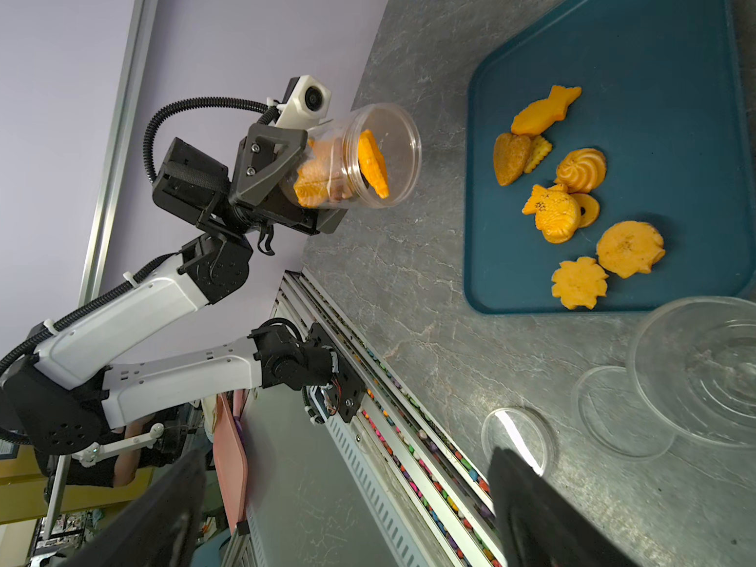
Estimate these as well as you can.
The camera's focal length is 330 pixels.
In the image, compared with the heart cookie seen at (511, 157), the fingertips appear lower.
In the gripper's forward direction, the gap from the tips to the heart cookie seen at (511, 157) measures 304 millimetres.
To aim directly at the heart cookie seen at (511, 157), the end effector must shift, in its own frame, up.
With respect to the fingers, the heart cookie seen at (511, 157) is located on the right.
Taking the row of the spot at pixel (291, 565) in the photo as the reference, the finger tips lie above it.
